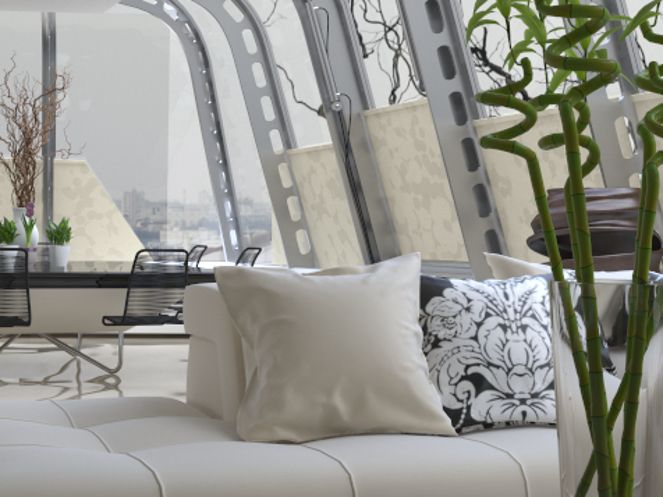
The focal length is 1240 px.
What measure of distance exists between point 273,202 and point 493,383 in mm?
7175

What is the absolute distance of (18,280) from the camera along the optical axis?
766 cm

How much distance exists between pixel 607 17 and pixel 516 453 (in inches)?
59.5

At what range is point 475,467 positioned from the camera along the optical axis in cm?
307

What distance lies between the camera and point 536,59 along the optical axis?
7048mm

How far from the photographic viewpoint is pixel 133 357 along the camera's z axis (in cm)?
1007

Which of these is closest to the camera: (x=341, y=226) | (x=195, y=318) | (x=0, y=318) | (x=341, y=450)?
(x=341, y=450)

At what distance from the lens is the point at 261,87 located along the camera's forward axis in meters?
10.8

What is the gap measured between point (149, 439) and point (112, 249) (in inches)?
361

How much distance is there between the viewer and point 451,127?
7.70 metres

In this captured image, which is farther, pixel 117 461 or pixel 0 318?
pixel 0 318

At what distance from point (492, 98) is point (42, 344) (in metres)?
9.47

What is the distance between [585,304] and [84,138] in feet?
34.1

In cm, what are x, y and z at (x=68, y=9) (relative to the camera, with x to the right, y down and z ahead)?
(-222, -202, 1021)

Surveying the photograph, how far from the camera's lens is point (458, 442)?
10.7ft

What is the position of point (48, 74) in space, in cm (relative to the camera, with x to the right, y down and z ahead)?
(-266, -163, 1138)

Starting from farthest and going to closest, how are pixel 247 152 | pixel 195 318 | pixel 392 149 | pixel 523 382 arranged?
pixel 247 152 → pixel 392 149 → pixel 195 318 → pixel 523 382

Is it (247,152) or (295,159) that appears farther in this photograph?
(247,152)

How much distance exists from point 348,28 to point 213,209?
3.83 metres

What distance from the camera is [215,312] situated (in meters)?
3.79

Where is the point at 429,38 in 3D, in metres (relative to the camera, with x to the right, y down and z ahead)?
(0.61, -1.30, 7.63)

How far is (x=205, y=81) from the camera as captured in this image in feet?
38.9

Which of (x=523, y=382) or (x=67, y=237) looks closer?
(x=523, y=382)
